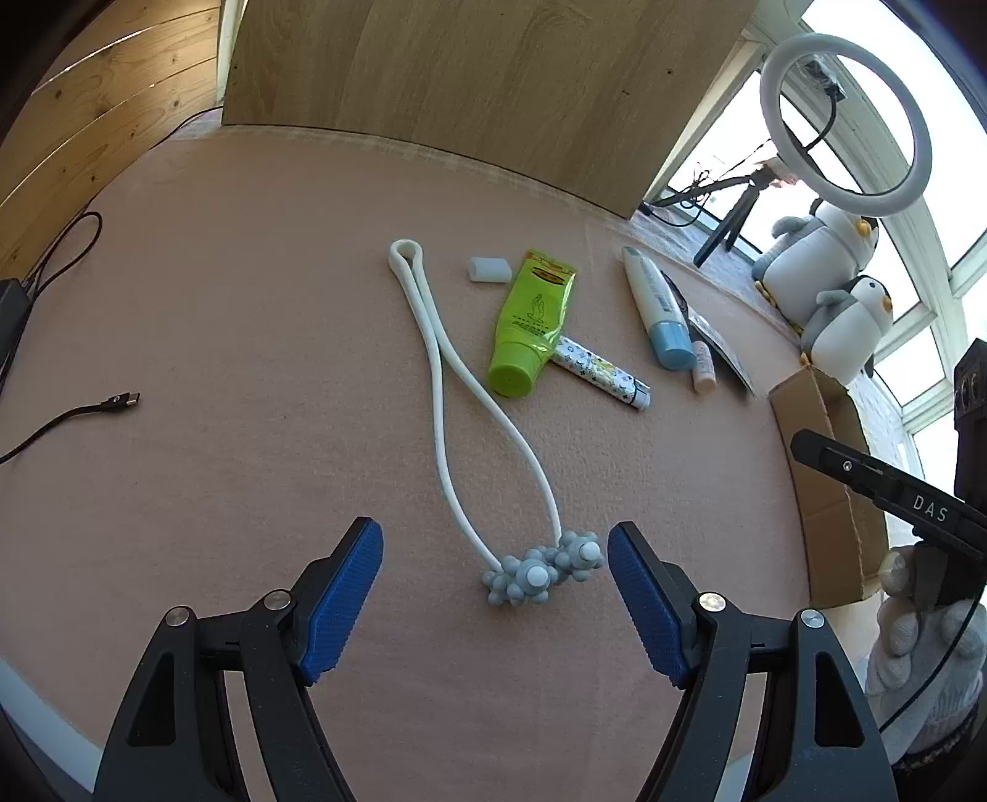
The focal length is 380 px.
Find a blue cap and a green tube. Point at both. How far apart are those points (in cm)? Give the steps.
Blue cap: at (670, 338), depth ≈ 27.8 cm
Green tube: at (529, 324), depth ≈ 24.0 cm
Difference across the image ≈ 11.9 cm
Depth difference = 27.8 - 24.0 = 3.8 cm
Total distance = √(difference across the image² + depth difference²) = √(11.9² + 3.8²) = 12.5 cm
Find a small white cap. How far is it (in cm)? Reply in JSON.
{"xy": [485, 268], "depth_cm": 25.7}
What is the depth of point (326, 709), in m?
0.122
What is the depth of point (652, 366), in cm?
29.1
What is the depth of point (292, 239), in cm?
22.7
